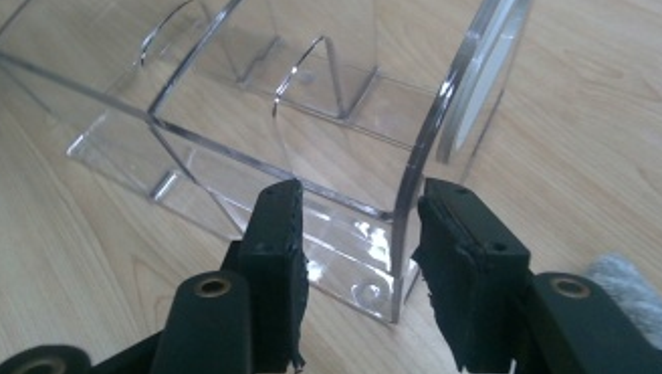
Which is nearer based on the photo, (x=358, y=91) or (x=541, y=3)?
(x=358, y=91)

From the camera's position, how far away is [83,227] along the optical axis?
0.258 meters

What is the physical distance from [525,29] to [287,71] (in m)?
0.162

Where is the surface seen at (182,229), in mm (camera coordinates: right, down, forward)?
(-85, 24, 249)

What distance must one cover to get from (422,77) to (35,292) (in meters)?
0.262

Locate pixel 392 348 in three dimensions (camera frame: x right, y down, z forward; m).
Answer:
(0.029, 0.076, 0.205)

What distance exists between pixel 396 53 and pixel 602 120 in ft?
0.429

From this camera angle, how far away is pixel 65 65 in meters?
0.326

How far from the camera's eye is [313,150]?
0.266 m

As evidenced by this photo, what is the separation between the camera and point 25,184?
0.279 meters

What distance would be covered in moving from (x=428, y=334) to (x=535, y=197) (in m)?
0.094

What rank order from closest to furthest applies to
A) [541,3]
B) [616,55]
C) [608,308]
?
[608,308]
[616,55]
[541,3]

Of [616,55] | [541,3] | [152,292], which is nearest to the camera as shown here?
[152,292]

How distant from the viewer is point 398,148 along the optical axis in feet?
0.852

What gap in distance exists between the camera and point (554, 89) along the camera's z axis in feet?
0.878

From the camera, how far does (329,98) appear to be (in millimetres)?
284

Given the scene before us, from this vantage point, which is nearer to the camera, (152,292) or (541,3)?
(152,292)

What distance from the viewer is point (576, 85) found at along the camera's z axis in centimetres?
26.7

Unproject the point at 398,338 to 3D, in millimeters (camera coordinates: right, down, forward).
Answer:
(32, 71, 207)

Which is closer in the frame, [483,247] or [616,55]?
[483,247]

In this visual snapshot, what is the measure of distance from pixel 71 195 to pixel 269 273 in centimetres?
24.8

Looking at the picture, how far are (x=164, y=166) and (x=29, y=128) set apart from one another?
11.6 centimetres

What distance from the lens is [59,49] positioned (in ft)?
1.083
